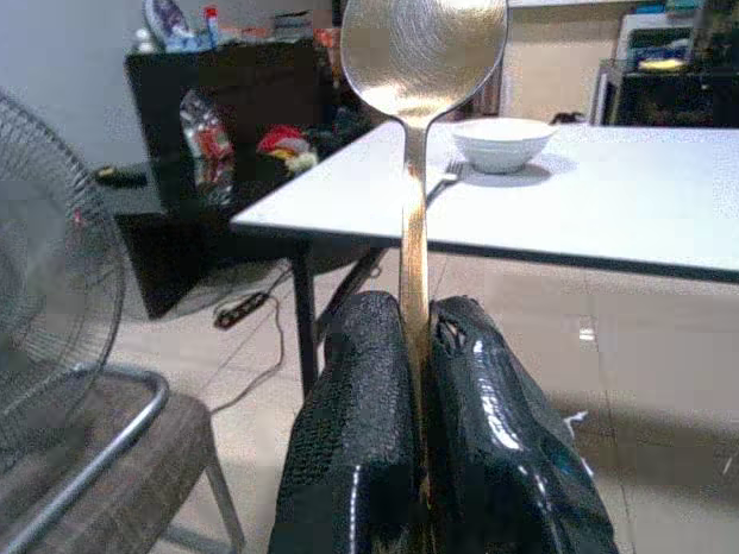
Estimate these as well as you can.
(1) I need to know: is the point at (421, 291) nearer the camera than the point at (52, 270) is? Reply YES or NO.
Solution: YES.
(2) The point at (186, 485): less than 50 cm from camera? Reply YES or NO.
Solution: NO.
(3) Report the depth value at the point at (570, 226).
Solution: 54.4 cm.
(4) Which one's nearer, the point at (705, 240) or the point at (271, 222)?
Solution: The point at (705, 240).
(5) Roughly how far is the point at (383, 408) from the point at (186, 485) in the actual scene?
Solution: 72.4 cm.
